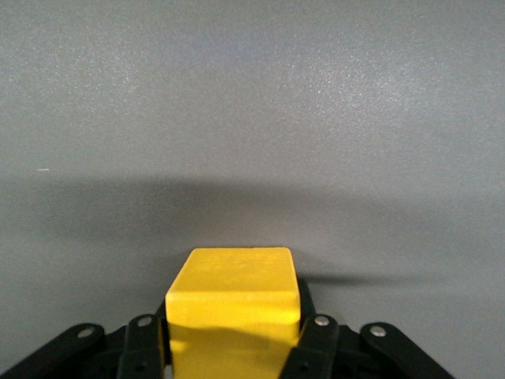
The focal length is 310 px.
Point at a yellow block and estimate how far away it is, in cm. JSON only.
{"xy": [232, 299], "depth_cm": 10.4}
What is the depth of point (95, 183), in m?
0.153
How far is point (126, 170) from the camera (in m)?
0.152
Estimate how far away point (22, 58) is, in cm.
14.5
